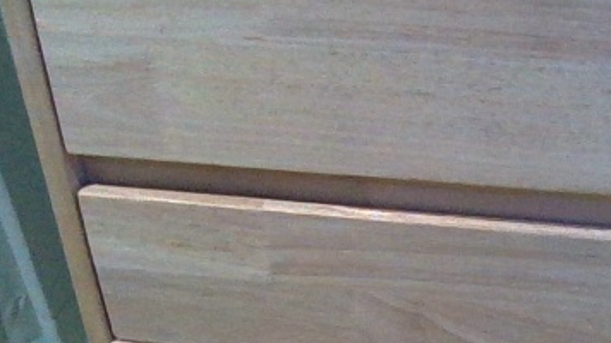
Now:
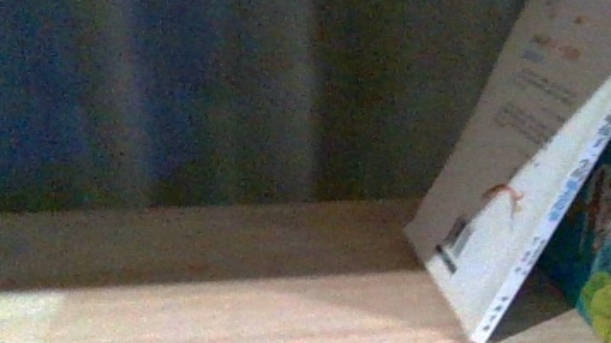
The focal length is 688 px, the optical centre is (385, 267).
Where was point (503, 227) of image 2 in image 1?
out of view
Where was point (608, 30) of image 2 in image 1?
out of view
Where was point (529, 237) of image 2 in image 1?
out of view
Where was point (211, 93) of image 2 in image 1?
out of view
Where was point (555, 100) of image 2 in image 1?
out of view
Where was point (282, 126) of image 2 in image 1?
out of view
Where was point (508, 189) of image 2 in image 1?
out of view
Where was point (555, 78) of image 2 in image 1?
out of view
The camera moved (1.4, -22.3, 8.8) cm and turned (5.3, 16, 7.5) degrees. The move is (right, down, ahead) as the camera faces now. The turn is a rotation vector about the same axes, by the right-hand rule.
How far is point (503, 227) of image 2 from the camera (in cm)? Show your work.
Match in image 1: out of view, so can't triangulate
Depth by eye ≈ 36.9 cm
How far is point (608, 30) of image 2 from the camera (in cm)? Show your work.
Match in image 1: out of view, so can't triangulate
Depth by eye ≈ 33.9 cm
